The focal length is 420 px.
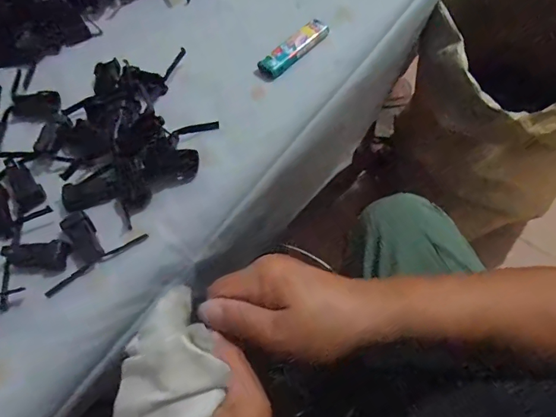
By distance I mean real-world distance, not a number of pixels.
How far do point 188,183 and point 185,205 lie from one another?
19mm

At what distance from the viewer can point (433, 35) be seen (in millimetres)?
503

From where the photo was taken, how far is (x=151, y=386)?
0.208 m

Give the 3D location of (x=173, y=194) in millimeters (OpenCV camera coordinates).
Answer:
(-87, -12, 351)

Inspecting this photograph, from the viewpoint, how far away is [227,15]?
44.5cm

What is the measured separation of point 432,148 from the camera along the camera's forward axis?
0.818m

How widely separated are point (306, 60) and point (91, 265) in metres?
0.266

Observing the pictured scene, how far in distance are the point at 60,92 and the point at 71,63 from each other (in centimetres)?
3.9

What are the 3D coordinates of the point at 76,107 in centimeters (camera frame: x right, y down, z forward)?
(-18.6, -9.3, 39.0)

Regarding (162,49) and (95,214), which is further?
(162,49)

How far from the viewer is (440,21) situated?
0.487 metres

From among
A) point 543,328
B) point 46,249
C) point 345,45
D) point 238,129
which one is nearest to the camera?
point 543,328

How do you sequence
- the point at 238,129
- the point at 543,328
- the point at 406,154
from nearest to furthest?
the point at 543,328, the point at 238,129, the point at 406,154

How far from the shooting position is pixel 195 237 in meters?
0.346

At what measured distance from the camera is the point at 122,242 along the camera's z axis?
1.103 feet

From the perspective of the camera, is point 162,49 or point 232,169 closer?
point 232,169

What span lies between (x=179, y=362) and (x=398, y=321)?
128mm

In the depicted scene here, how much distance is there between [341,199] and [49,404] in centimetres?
79.1

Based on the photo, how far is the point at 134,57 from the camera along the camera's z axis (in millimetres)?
411

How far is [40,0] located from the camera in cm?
43.8

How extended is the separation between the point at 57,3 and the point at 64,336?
0.347m

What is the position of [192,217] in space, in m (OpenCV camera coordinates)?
(-0.071, 0.008, 0.350)

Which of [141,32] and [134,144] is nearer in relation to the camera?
[134,144]
